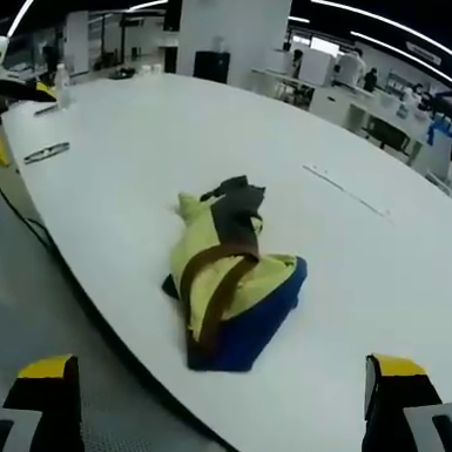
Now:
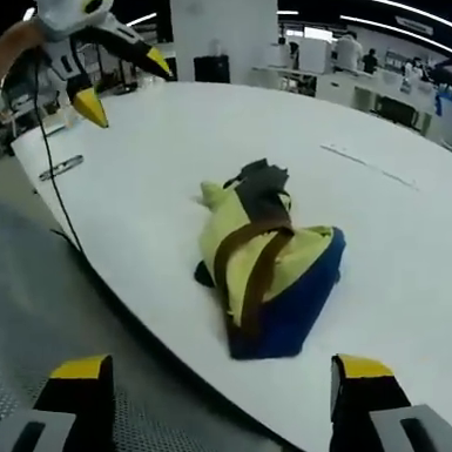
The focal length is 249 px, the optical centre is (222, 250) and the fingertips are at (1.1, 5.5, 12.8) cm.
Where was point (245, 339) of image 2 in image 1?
[202, 352]
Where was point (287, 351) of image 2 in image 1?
[239, 367]
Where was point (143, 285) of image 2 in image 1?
[113, 289]
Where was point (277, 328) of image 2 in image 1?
[232, 345]
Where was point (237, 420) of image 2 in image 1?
[188, 423]
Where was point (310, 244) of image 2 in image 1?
[272, 273]
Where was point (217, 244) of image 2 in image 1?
[186, 261]
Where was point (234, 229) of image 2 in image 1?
[203, 248]
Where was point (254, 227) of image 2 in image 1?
[222, 249]
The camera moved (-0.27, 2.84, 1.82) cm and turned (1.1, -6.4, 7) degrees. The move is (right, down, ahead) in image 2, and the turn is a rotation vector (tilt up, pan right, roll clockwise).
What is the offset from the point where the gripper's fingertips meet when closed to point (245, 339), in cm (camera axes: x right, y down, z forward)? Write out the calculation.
In image 1: (202, 352)
Lens distortion: too large to triangulate
Depth by eye ≈ 22.8 cm
Right of the camera ≈ 2.3 cm
Down from the camera ≈ 8.6 cm
From the fingertips = (right, down, depth) − fingertips = (2.3, 8.6, 22.8) − (1.1, 5.5, 12.8) = (1.2, 3.1, 10.0) cm
If I closed now, would that point be between the fingertips? no
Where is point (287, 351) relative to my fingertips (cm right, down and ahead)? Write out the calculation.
In image 1: (239, 367)
Lens distortion: too large to triangulate
Depth by eye ≈ 22.7 cm
Right of the camera ≈ 6.4 cm
Down from the camera ≈ 10.1 cm
From the fingertips = (right, down, depth) − fingertips = (6.4, 10.1, 22.7) − (1.1, 5.5, 12.8) = (5.3, 4.6, 9.9) cm
If I closed now, would that point be between the fingertips? no
